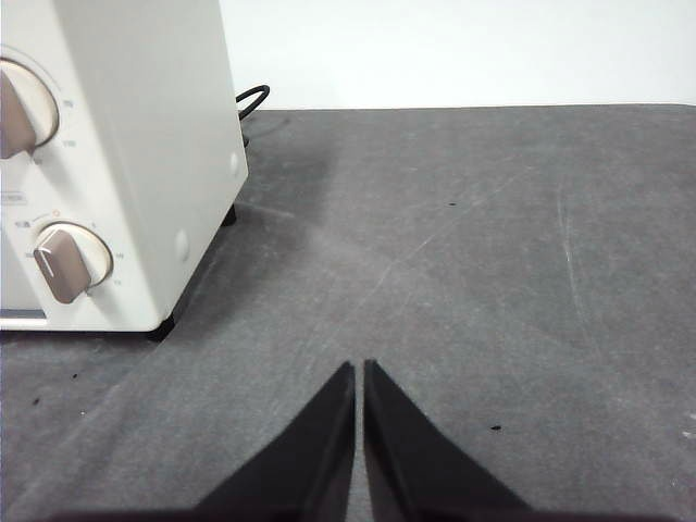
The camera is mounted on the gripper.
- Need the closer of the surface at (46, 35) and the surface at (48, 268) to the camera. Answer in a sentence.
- In this photo, of the surface at (46, 35) and the surface at (48, 268), the one closer to the camera is the surface at (46, 35).
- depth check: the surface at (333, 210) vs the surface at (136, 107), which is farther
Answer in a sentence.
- For the surface at (333, 210) versus the surface at (136, 107), the deeper object is the surface at (333, 210).
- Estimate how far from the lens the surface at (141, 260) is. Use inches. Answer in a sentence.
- The camera sees the surface at (141, 260) at a depth of 9.8 inches.
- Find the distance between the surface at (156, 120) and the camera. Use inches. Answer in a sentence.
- The surface at (156, 120) lies at roughly 10.2 inches from the camera.
